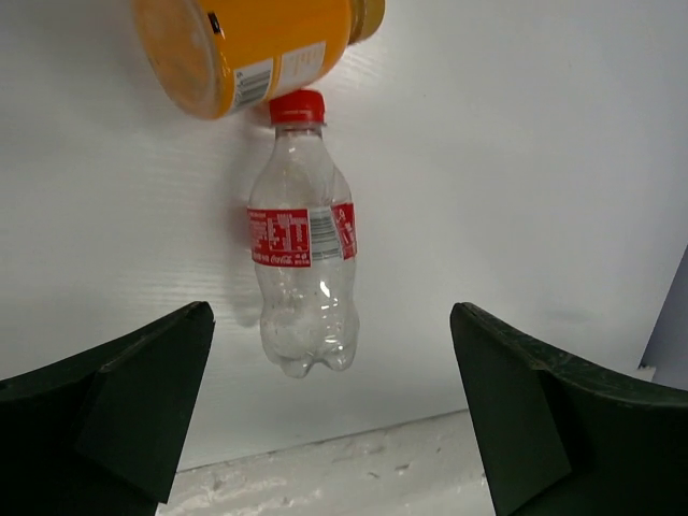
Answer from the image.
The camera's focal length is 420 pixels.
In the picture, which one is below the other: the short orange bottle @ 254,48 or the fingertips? The fingertips appear below the short orange bottle @ 254,48 in the picture.
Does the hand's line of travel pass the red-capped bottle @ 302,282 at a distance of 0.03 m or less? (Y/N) N.
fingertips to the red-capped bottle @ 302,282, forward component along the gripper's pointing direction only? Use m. About 0.053 m along the axis.
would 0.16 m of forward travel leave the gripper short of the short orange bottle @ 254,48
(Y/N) N.
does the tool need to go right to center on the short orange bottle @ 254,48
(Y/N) N.
